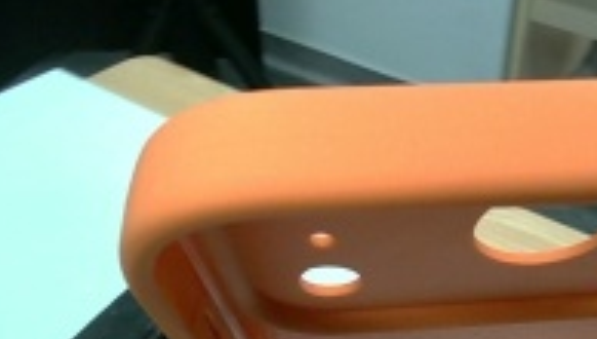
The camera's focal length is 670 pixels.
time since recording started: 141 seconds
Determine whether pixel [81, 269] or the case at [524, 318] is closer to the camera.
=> Going with the case at [524, 318].
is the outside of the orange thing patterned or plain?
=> plain and smooth
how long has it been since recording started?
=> it's been 141 seconds.
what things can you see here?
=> an orange case with holes, a pale flat sheet-like thing, a light wood-coloured surface, something dark behind
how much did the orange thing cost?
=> can't tell from the photo
